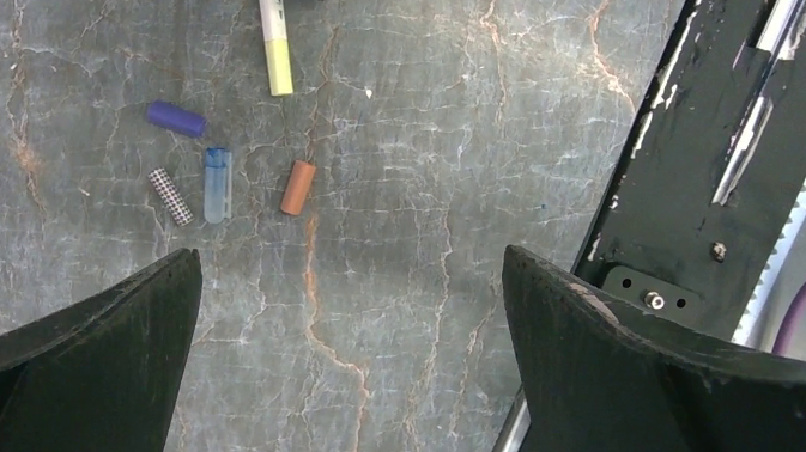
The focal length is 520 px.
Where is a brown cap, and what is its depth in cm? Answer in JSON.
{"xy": [297, 190], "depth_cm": 29.9}
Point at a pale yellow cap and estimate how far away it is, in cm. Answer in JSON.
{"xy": [276, 47], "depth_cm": 28.8}
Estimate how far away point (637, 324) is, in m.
0.09
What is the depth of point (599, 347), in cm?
9.0
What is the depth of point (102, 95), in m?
0.29
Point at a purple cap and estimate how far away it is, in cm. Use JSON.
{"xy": [167, 115], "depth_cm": 28.7}
